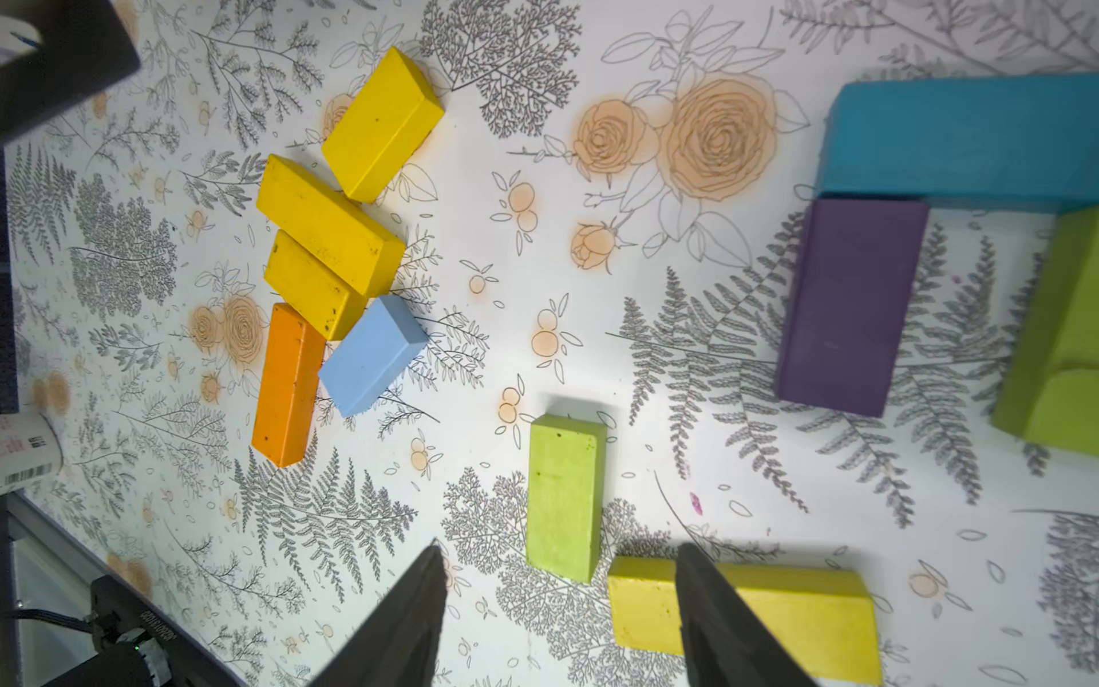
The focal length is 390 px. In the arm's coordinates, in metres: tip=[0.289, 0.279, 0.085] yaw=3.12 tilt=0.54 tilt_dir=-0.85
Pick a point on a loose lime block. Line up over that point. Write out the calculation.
Loose lime block: pixel (565, 493)
Where the gripper would land: (623, 460)
Gap right in the image ≈ -0.021 m
Gap up in the image ≈ -0.011 m
Image right, in the arm's axes = (cos(yaw), sin(yaw)) = (cos(3.12), sin(3.12)) = (-1.000, 0.022)
Image up, in the arm's axes = (-sin(yaw), cos(yaw)) = (-0.022, -1.000)
Move = gap right × image right + gap up × image up = -0.021 × (-1.000, 0.022) + (-0.011) × (-0.022, -1.000) = (0.021, 0.011) m
Target = tip + move = (0.289, 0.279) + (0.021, 0.011) = (0.310, 0.290) m
Distance to move = √(0.021² + 0.011²) = 0.024 m
Lined up to begin with (within 0.02 m)? 0.024 ≥ 0.02, so no
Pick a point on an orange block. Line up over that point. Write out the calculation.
Orange block: pixel (284, 387)
Where the gripper would land: (623, 460)
Gap right in the image ≈ -0.191 m
Gap up in the image ≈ 0.018 m
Image right, in the arm's axes = (cos(yaw), sin(yaw)) = (cos(3.12), sin(3.12)) = (-1.000, 0.022)
Image up, in the arm's axes = (-sin(yaw), cos(yaw)) = (-0.022, -1.000)
Move = gap right × image right + gap up × image up = -0.191 × (-1.000, 0.022) + 0.018 × (-0.022, -1.000) = (0.191, -0.022) m
Target = tip + move = (0.289, 0.279) + (0.191, -0.022) = (0.480, 0.257) m
Distance to move = √(0.191² + (-0.022)²) = 0.192 m
Lined up to begin with (within 0.02 m)? 0.192 ≥ 0.02, so no
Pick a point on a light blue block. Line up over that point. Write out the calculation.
Light blue block: pixel (370, 356)
Where the gripper would land: (623, 460)
Gap right in the image ≈ -0.124 m
Gap up in the image ≈ 0.037 m
Image right, in the arm's axes = (cos(yaw), sin(yaw)) = (cos(3.12), sin(3.12)) = (-1.000, 0.022)
Image up, in the arm's axes = (-sin(yaw), cos(yaw)) = (-0.022, -1.000)
Move = gap right × image right + gap up × image up = -0.124 × (-1.000, 0.022) + 0.037 × (-0.022, -1.000) = (0.123, -0.040) m
Target = tip + move = (0.289, 0.279) + (0.123, -0.040) = (0.412, 0.239) m
Distance to move = √(0.123² + (-0.040)²) = 0.129 m
Lined up to begin with (within 0.02 m)? 0.129 ≥ 0.02, so no
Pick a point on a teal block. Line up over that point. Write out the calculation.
Teal block: pixel (963, 135)
Where the gripper would land: (623, 460)
Gap right in the image ≈ 0.096 m
Gap up in the image ≈ 0.104 m
Image right, in the arm's axes = (cos(yaw), sin(yaw)) = (cos(3.12), sin(3.12)) = (-1.000, 0.022)
Image up, in the arm's axes = (-sin(yaw), cos(yaw)) = (-0.022, -1.000)
Move = gap right × image right + gap up × image up = 0.096 × (-1.000, 0.022) + 0.104 × (-0.022, -1.000) = (-0.098, -0.102) m
Target = tip + move = (0.289, 0.279) + (-0.098, -0.102) = (0.191, 0.177) m
Distance to move = √((-0.098)² + (-0.102)²) = 0.141 m
Lined up to begin with (within 0.02 m)? 0.141 ≥ 0.02, so no
